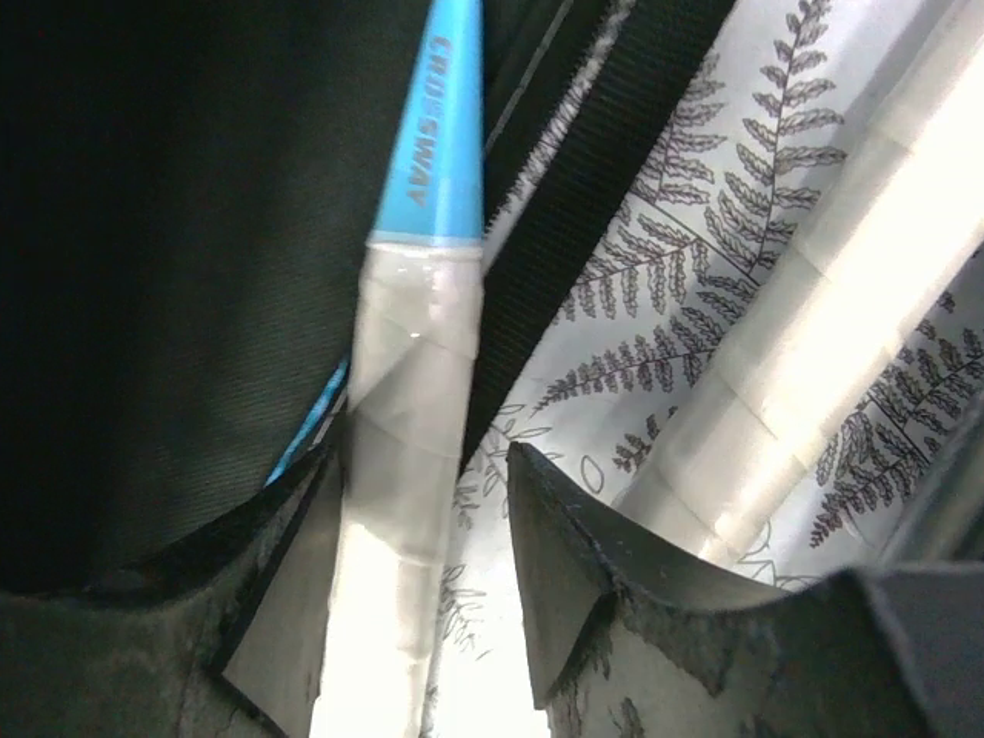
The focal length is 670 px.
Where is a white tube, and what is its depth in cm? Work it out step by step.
Location: (974, 114)
Opposite edges: (802, 226), (925, 313)
Size in pixels = sqrt((925 - 802)^2 + (313 - 226)^2) = 151 px
Physical size ≈ 2.5 cm
Distance = focal length * physical size / size in pixels = 670 * 2.5 / 151 = 11.1 cm
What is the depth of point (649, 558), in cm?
8.2
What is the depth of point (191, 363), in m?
0.173
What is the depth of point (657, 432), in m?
0.151
